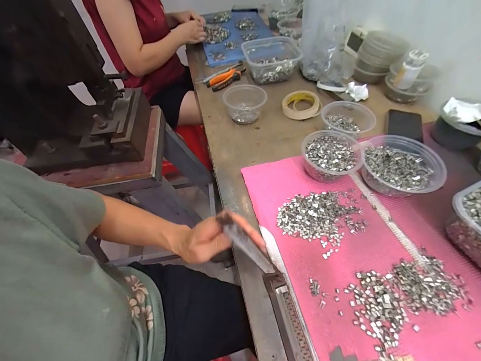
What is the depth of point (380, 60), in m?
0.558
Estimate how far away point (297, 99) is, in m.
0.566
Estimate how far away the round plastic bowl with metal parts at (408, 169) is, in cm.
40.7
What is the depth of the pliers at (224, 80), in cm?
68.5
